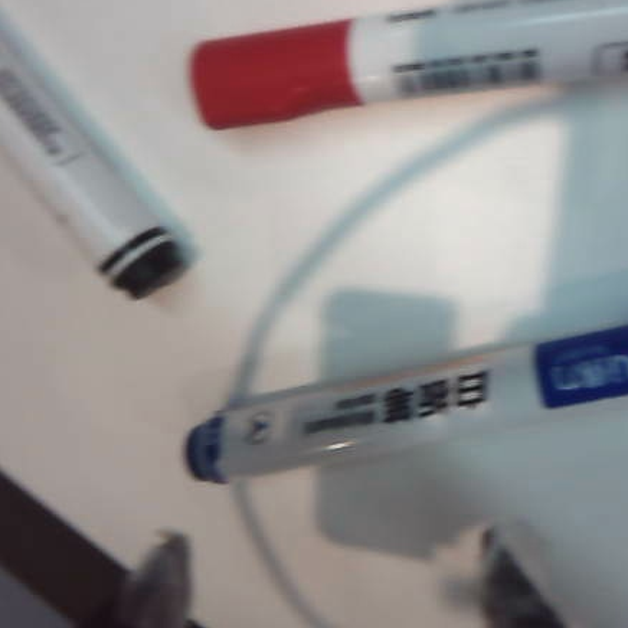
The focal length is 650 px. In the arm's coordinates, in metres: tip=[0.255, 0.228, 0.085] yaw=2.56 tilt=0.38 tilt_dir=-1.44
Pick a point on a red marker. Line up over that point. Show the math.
Red marker: pixel (506, 59)
Going straight down, the gripper lands at: (401, 427)
Offset right in the image: about 0.017 m
Offset up in the image: about 0.069 m
Image right, in the arm's axes = (cos(yaw), sin(yaw)) = (cos(2.56), sin(2.56)) = (-0.836, 0.549)
Image up, in the arm's axes = (-sin(yaw), cos(yaw)) = (-0.549, -0.836)
Move = offset right * image right + offset up * image up = 0.017 * (-0.836, 0.549) + 0.069 * (-0.549, -0.836) = (-0.052, -0.048) m
New position = tip + move = (0.255, 0.228) + (-0.052, -0.048) = (0.203, 0.180) m
Length of the move = sqrt((-0.052)^2 + (-0.048)^2) = 0.071 m
Already lined up (within 0.02 m)? 0.071 >= 0.02, so no
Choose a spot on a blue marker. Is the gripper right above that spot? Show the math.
Blue marker: pixel (506, 399)
Going straight down, the gripper lands at: (401, 427)
Offset right in the image: about 0.020 m
Offset up in the image: about 0.008 m
Image right, in the arm's axes = (cos(yaw), sin(yaw)) = (cos(2.56), sin(2.56)) = (-0.836, 0.549)
Image up, in the arm's axes = (-sin(yaw), cos(yaw)) = (-0.549, -0.836)
Move = offset right * image right + offset up * image up = 0.020 * (-0.836, 0.549) + 0.008 * (-0.549, -0.836) = (-0.021, 0.004) m
New position = tip + move = (0.255, 0.228) + (-0.021, 0.004) = (0.234, 0.232) m
Length of the move = sqrt((-0.021)^2 + 0.004^2) = 0.021 m
Lined up (within 0.02 m)? 0.021 >= 0.02, so no
